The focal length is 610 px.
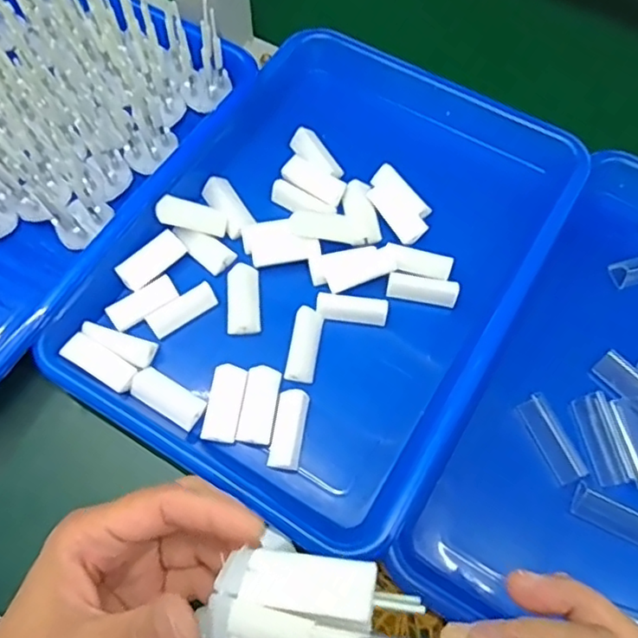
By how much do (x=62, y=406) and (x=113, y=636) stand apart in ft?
0.656

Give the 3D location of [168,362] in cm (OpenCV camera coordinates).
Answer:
(-9.7, 2.8, 39.3)

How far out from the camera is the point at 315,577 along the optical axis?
216mm

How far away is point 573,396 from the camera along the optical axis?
0.383m

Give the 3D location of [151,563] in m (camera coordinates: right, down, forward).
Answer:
(-0.073, 0.107, 0.266)

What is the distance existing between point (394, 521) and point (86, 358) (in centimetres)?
20.6

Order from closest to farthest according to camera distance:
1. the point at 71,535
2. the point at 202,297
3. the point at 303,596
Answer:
the point at 303,596 → the point at 71,535 → the point at 202,297

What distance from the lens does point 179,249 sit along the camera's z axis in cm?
41.4

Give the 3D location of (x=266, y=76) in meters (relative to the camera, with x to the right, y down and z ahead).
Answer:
(-0.040, -0.183, 0.462)

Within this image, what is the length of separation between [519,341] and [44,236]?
0.328 meters

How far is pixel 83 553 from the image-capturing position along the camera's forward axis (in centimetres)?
24.0

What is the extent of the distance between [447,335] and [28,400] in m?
0.272

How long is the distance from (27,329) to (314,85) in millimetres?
279

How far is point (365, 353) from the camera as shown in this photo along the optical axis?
16.08 inches

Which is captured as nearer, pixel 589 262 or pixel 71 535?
pixel 71 535

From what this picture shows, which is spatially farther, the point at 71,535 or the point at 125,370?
the point at 125,370

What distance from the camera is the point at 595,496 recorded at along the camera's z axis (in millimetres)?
359

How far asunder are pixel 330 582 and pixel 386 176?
0.295 m

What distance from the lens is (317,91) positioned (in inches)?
18.89

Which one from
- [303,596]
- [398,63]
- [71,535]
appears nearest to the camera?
[303,596]

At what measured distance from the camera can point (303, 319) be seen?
1.275 feet

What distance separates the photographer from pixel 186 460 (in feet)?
1.222

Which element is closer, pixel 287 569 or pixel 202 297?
pixel 287 569
